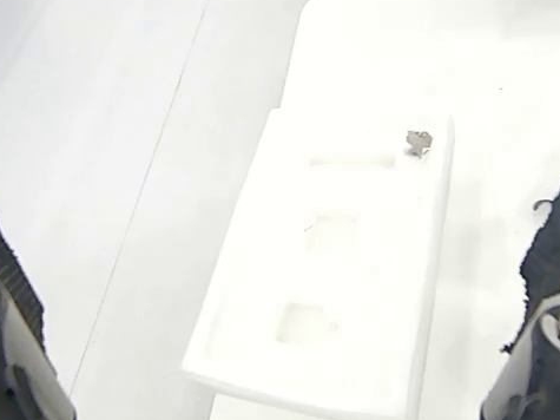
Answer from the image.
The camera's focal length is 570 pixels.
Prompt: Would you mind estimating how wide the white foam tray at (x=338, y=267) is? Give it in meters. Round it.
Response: 0.20m

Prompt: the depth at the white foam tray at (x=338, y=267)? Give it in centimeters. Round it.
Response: Roughly 51cm.

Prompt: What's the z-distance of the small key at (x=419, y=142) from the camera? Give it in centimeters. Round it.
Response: Around 55cm.

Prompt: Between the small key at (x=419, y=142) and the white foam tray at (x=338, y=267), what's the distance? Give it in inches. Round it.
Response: roughly 6in

